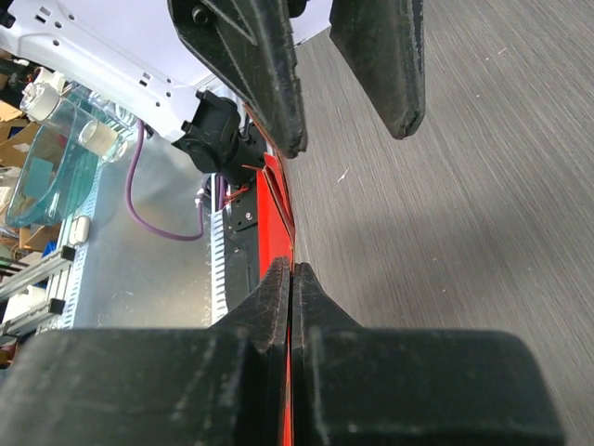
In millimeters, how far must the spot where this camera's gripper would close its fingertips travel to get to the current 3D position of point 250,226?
385

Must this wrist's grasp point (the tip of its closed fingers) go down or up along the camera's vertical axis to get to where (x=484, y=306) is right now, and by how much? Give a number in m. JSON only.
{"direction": "down", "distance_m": 0.061}

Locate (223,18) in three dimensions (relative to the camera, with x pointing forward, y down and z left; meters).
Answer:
(0.128, -0.073, 0.027)

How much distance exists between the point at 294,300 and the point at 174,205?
23.62 inches

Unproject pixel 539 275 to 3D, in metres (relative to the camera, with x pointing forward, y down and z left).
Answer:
(0.326, 0.048, -0.219)

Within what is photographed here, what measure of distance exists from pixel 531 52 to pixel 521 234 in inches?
8.89

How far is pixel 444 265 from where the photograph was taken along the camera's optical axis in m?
0.374

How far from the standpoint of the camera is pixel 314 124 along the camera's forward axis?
554 mm

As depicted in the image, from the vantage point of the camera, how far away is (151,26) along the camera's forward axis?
0.664m

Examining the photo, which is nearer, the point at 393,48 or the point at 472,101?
the point at 393,48

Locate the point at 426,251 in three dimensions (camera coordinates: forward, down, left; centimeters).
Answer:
(38.8, 3.1, -13.7)

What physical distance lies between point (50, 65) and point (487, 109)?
49.0 cm

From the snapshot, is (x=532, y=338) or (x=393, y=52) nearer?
(x=393, y=52)

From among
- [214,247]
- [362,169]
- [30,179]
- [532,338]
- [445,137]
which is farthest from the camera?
[30,179]

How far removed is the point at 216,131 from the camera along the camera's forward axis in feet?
1.520

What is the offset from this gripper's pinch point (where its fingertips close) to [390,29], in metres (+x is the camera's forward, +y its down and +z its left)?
(-0.024, -0.085, -0.035)

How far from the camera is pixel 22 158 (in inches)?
115.37

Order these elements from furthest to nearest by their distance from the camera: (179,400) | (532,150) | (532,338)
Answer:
1. (532,150)
2. (532,338)
3. (179,400)

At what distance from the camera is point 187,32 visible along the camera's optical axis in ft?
0.468

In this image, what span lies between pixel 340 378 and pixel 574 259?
374 millimetres

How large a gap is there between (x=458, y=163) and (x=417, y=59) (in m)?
0.319

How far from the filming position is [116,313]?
2.019 feet

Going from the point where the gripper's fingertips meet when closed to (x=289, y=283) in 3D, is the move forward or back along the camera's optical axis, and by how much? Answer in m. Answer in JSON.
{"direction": "back", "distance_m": 0.036}

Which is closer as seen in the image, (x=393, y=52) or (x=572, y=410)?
(x=393, y=52)

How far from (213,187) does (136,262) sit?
0.641ft

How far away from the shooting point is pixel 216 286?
0.520 meters

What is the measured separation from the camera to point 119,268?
665 millimetres
